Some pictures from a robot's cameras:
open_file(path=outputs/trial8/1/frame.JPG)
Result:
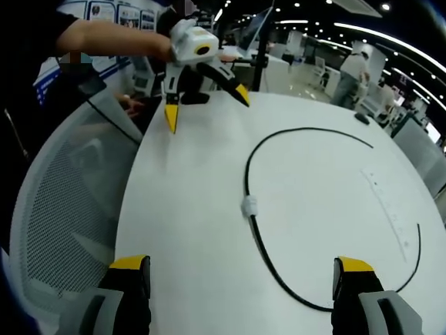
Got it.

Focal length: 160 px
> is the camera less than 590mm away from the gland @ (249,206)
Yes.
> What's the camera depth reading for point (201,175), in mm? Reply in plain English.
The camera sees point (201,175) at a depth of 295mm.
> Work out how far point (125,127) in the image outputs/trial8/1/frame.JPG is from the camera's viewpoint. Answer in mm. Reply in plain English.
Along the camera's viewing axis, point (125,127) in the image outputs/trial8/1/frame.JPG is 325mm out.
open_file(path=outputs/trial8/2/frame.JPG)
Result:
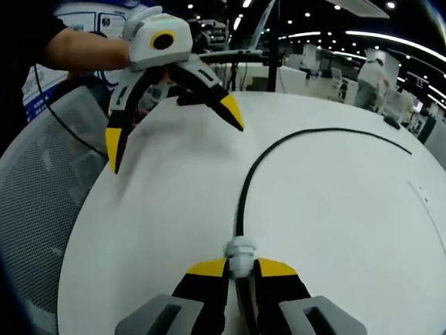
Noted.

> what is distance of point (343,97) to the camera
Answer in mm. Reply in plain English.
Measured from the camera, point (343,97) is 3056mm away.
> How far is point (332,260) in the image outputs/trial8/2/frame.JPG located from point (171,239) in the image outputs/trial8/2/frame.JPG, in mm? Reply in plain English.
distance from point (332,260) in the image outputs/trial8/2/frame.JPG to point (171,239) in the image outputs/trial8/2/frame.JPG is roughly 147mm
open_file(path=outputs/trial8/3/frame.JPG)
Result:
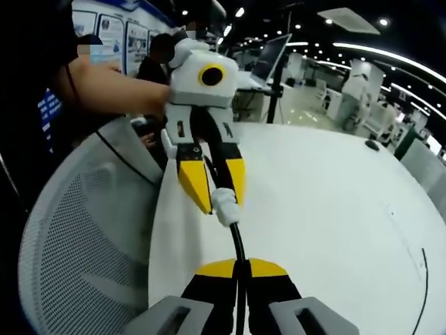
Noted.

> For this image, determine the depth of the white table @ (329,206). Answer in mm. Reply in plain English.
Measured from the camera, the white table @ (329,206) is 290mm away.
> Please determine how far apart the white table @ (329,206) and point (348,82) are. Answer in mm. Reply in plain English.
Measured point to point, the white table @ (329,206) and point (348,82) are 3674mm apart.
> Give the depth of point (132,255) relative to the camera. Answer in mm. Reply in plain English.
The camera sees point (132,255) at a depth of 190mm.
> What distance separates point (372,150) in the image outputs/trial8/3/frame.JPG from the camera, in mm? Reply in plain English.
Along the camera's viewing axis, point (372,150) in the image outputs/trial8/3/frame.JPG is 576mm out.
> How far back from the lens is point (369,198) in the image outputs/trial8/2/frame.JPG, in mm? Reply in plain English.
The z-distance from the camera to point (369,198) in the image outputs/trial8/2/frame.JPG is 148mm.
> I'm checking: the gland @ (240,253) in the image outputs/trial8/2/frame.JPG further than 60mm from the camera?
Yes.
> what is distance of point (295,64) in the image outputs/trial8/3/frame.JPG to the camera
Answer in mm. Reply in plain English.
The distance between the camera and point (295,64) in the image outputs/trial8/3/frame.JPG comes out to 4346mm.
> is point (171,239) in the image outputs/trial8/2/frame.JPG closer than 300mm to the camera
Yes.
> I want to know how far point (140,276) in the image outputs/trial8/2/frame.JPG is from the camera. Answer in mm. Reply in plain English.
Seen from the camera, point (140,276) in the image outputs/trial8/2/frame.JPG lies at a depth of 102mm.
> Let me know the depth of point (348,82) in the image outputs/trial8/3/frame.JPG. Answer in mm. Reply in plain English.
The camera is separated from point (348,82) in the image outputs/trial8/3/frame.JPG by 2321mm.
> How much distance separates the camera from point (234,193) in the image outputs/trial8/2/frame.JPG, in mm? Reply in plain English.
The image puts point (234,193) in the image outputs/trial8/2/frame.JPG at a depth of 171mm.
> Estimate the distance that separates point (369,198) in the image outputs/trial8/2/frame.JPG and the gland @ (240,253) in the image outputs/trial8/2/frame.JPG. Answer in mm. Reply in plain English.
distance from point (369,198) in the image outputs/trial8/2/frame.JPG to the gland @ (240,253) in the image outputs/trial8/2/frame.JPG is roughly 187mm
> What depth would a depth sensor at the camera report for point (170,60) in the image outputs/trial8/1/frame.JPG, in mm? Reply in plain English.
Point (170,60) in the image outputs/trial8/1/frame.JPG sits 253mm from the camera.
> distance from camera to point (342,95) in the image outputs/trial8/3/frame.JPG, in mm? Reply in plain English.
Point (342,95) in the image outputs/trial8/3/frame.JPG has a depth from the camera of 2597mm.
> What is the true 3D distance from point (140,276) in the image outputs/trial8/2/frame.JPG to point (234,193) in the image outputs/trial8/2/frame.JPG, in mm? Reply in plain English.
A straight line from point (140,276) in the image outputs/trial8/2/frame.JPG to point (234,193) in the image outputs/trial8/2/frame.JPG would be 126mm long.
